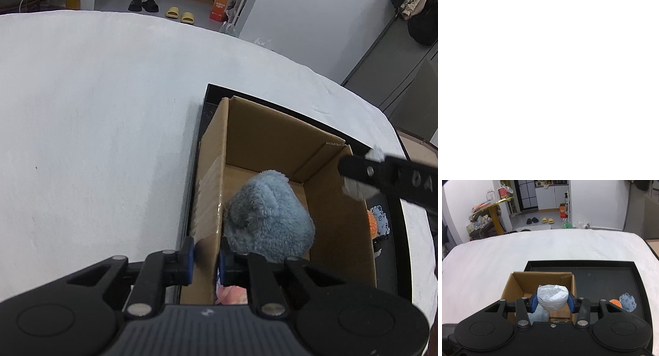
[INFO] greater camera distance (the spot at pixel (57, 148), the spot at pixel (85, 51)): The spot at pixel (85, 51).
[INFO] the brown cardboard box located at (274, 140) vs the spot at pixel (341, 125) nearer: The brown cardboard box located at (274, 140).
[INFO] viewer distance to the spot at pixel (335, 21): 109.1 cm.
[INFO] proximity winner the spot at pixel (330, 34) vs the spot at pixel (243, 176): The spot at pixel (243, 176).
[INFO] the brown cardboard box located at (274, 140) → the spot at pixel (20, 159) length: 28.5 cm.
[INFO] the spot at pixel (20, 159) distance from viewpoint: 19.2 cm.
